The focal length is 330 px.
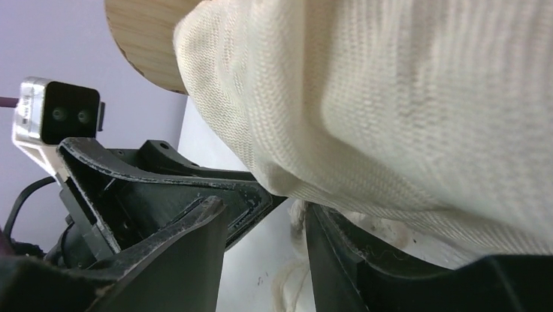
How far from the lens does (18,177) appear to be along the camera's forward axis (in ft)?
1.714

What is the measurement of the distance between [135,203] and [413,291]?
170mm

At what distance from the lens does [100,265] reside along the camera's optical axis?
0.068 m

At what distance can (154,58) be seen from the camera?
4.67 inches

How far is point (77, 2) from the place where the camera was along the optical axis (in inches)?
18.75

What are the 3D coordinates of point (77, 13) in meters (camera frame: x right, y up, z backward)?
(-0.297, 0.213, -0.481)

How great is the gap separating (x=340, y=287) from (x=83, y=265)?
7.28 inches

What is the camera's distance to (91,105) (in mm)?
233

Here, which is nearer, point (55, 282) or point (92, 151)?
point (55, 282)

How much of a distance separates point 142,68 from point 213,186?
0.072 m

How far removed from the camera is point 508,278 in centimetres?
3.2

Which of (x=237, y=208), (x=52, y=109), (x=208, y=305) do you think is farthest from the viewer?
(x=52, y=109)

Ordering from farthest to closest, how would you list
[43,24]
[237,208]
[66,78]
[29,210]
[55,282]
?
[29,210], [66,78], [43,24], [237,208], [55,282]

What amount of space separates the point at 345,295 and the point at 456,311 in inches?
1.55

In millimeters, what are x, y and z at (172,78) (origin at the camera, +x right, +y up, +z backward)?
(-40, 30, -124)

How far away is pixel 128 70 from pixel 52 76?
0.109 meters

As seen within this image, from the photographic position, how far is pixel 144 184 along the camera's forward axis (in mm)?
180

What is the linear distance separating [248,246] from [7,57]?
452mm

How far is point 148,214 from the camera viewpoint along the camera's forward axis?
7.10 inches

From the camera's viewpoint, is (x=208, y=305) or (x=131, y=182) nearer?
(x=208, y=305)

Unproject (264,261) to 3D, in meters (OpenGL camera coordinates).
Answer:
(-0.011, -0.096, -0.293)

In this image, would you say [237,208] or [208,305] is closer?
[208,305]

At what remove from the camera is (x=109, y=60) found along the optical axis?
521 millimetres
